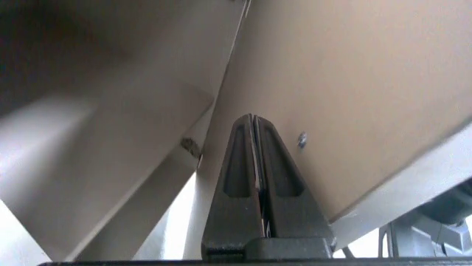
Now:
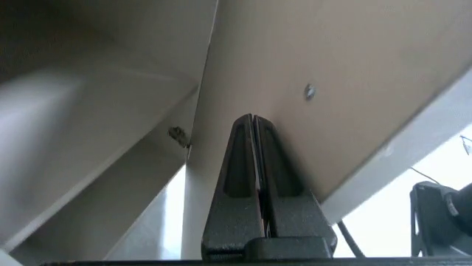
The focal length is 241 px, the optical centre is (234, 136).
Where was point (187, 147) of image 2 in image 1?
[199, 157]
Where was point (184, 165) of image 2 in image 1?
[194, 174]
